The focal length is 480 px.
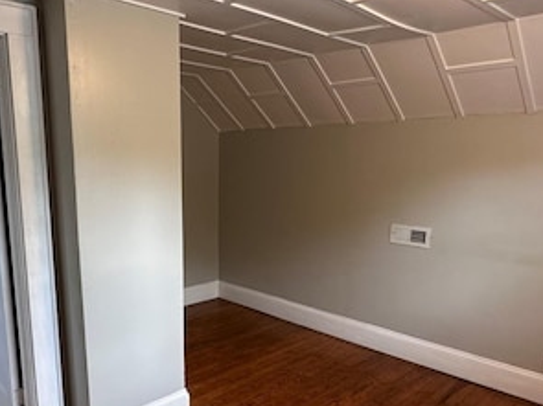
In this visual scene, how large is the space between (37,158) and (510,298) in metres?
2.91

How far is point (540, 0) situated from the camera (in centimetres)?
229

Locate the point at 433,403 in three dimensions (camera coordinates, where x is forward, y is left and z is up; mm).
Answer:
(3033, -987, -1271)

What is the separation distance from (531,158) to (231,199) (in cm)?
259

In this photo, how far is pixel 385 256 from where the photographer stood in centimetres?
372

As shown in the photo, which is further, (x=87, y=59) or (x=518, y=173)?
(x=518, y=173)

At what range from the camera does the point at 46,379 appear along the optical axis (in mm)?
2194

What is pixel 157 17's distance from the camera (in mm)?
2306

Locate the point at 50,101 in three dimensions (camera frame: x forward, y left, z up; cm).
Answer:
(212, 102, 45)

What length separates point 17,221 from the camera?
208 cm

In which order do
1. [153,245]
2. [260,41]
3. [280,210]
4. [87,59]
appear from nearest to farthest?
[87,59], [153,245], [260,41], [280,210]

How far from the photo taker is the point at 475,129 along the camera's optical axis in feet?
10.8

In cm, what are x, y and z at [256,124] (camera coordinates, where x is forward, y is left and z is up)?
(441, 17, 69)

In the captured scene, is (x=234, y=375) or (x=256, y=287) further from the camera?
(x=256, y=287)

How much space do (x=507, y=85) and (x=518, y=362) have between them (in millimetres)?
1705

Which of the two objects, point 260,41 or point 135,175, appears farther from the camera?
point 260,41

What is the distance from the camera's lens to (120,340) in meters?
2.29

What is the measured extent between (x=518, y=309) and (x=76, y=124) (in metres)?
2.83

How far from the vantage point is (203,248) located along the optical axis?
4820 mm

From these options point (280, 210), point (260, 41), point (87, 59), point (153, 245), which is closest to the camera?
point (87, 59)

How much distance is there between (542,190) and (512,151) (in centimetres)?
29

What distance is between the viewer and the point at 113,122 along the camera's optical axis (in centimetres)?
217

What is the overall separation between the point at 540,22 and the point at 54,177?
95.2 inches
